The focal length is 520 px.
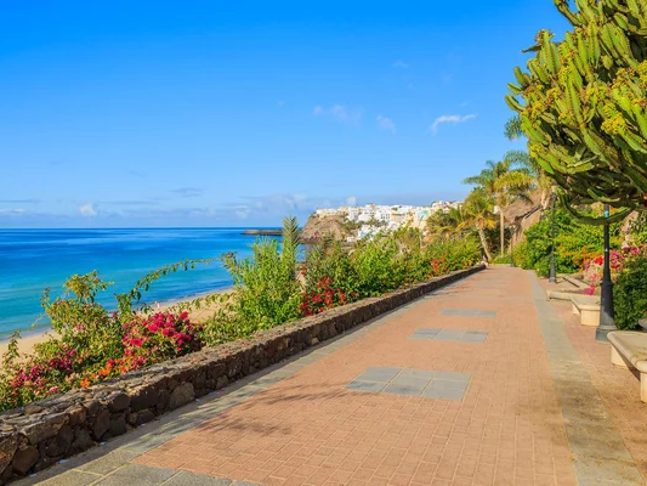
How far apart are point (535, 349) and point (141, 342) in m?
6.53

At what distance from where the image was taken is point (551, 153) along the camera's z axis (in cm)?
670

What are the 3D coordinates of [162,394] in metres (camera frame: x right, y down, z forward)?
(-1.76, 1.65, 5.64)

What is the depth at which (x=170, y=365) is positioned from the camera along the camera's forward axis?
625 centimetres

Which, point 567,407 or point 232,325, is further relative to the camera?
point 232,325

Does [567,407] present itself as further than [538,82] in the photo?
No

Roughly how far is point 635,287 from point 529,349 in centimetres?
208

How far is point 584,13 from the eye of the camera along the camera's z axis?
7.16 metres

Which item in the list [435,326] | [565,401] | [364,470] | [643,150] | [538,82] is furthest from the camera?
[435,326]

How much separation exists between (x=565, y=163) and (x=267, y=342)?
186 inches

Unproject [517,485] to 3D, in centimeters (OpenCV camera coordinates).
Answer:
(150, 187, 407)

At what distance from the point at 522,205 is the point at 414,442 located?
163ft

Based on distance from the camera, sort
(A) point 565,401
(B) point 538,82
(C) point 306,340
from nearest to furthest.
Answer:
(A) point 565,401 → (B) point 538,82 → (C) point 306,340

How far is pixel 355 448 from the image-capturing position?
4.73 m

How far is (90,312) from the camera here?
767 centimetres

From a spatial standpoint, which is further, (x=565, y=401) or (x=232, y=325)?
(x=232, y=325)

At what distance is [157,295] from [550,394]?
29.6m

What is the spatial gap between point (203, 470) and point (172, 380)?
1746 mm

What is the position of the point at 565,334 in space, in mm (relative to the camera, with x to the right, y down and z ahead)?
(4766, 1811, 10449)

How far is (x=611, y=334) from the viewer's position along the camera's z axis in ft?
25.0

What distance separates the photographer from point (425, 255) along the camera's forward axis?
2199 centimetres

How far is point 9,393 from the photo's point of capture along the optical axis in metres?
6.08

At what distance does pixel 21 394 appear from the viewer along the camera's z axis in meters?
6.18
